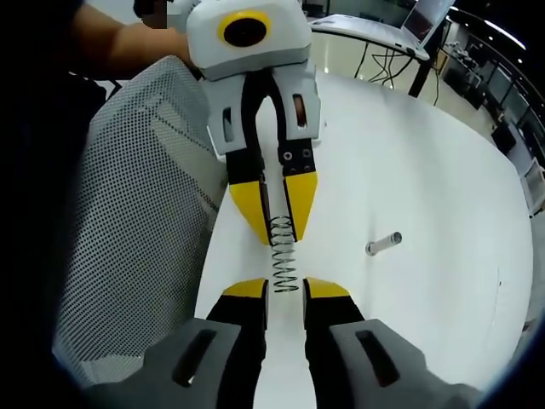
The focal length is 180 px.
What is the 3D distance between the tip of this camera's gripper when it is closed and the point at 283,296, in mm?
62

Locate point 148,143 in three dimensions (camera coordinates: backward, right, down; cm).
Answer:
(-14.3, -13.4, -6.0)

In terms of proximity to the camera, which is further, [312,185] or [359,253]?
[359,253]

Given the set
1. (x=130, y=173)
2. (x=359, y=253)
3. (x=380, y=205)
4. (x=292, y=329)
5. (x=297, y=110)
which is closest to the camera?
(x=297, y=110)

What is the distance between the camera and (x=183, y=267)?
0.19 metres

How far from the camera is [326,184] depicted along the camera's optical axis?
228 millimetres

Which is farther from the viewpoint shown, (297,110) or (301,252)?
(301,252)

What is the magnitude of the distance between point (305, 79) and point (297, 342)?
240 millimetres

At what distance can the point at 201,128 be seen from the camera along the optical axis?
198 mm

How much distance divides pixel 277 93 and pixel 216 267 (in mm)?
185

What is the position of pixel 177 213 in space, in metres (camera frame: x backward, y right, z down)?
(-0.187, -0.119, 0.014)

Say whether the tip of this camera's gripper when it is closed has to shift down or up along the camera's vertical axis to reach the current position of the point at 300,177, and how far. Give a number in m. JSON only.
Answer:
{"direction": "up", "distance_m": 0.077}

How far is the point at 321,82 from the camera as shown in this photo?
1.118 feet

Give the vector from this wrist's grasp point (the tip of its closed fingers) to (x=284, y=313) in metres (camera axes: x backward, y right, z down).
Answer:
(-0.040, 0.002, 0.056)

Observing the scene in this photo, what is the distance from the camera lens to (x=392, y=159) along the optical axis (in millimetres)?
242

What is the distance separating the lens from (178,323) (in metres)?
0.17

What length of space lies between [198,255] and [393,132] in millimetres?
381

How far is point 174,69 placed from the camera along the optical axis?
13.6 cm

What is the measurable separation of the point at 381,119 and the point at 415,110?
15.5 cm

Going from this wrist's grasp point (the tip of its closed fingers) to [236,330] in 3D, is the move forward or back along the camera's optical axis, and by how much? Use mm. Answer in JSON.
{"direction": "back", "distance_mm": 73}

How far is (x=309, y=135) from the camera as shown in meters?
0.11

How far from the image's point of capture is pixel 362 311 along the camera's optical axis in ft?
0.52

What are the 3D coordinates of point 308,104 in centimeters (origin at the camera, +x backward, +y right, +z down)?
(-10.8, 2.0, -6.5)

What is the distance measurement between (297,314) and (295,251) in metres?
0.07

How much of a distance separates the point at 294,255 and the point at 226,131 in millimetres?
143

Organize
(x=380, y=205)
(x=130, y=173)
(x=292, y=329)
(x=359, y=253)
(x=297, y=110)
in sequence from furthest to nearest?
(x=380, y=205) > (x=359, y=253) > (x=292, y=329) > (x=130, y=173) > (x=297, y=110)

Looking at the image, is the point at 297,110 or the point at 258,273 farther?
the point at 258,273
